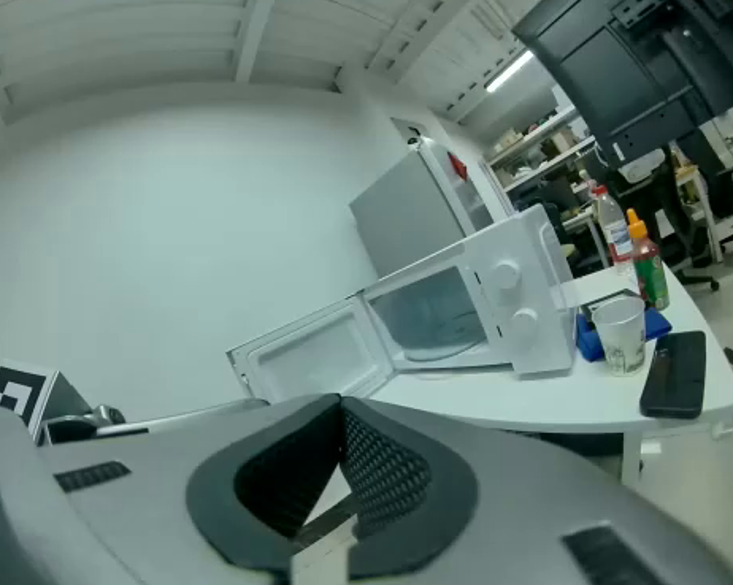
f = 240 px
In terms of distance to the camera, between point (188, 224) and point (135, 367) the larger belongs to point (188, 224).
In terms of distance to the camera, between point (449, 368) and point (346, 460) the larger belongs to point (449, 368).
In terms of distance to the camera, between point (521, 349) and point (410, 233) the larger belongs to point (410, 233).
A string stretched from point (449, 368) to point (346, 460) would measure 51 centimeters.
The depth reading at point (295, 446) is 7 centimeters.
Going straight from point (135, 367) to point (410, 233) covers 131 centimeters.
